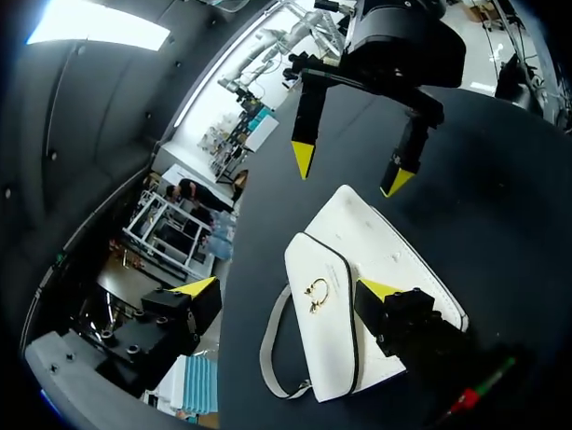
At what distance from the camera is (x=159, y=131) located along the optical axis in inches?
179.05

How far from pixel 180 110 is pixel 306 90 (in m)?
5.97

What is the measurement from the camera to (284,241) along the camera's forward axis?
1.305 feet

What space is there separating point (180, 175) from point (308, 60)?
214.86 inches

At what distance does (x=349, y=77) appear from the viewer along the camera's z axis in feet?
0.41

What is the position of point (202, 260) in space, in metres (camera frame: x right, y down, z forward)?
(-1.729, 0.949, 3.765)

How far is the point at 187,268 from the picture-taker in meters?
2.99

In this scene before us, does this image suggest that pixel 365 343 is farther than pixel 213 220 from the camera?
No

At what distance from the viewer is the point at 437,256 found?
14.4 centimetres

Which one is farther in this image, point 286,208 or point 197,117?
point 197,117

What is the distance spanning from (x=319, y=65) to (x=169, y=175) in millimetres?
5292

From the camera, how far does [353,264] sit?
0.539 ft

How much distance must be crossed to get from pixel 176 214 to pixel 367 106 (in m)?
4.39

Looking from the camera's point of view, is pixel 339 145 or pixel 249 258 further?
pixel 249 258

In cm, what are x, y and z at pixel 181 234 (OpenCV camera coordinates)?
(-207.7, 39.1, 351.0)

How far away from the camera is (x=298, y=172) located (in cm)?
53.6

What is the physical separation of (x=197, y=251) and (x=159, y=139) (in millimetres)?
3677

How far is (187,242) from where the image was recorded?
3.50 metres

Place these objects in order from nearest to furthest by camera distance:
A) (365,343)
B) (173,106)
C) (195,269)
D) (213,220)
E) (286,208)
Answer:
(365,343) → (286,208) → (195,269) → (213,220) → (173,106)

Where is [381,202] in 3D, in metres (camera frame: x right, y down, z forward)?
(0.128, -0.016, 0.242)

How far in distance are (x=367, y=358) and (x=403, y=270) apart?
69 millimetres

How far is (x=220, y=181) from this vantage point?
18.084 ft

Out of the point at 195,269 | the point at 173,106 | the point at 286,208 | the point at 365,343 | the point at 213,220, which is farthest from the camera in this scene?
the point at 173,106
